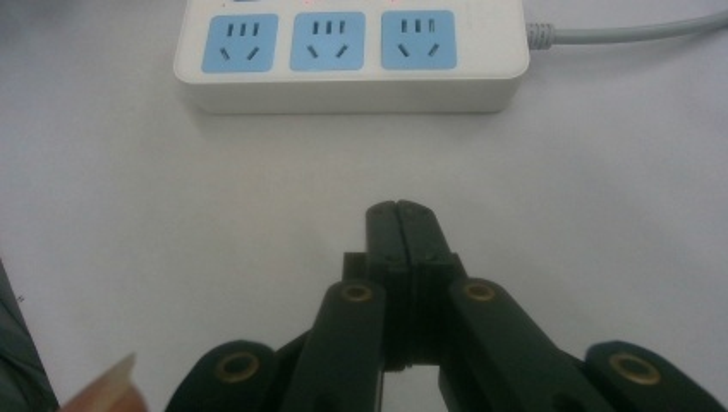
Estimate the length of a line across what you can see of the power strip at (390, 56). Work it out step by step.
Real size ≈ 16.4 cm
Edge pixels: (175, 56), (527, 56)
Size in pixels = 527 - 175 = 352 px
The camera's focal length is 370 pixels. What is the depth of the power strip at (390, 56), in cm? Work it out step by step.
Distance = focal length · real size / size in pixels = 370 · 16.4 / 352 = 17.2 cm
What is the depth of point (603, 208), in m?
0.175
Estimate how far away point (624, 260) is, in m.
0.167
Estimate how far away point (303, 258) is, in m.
0.174
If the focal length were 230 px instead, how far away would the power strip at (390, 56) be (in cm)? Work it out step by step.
Distance = focal length · real size / size in pixels = 230 · 16.4 / 352 = 10.7 cm
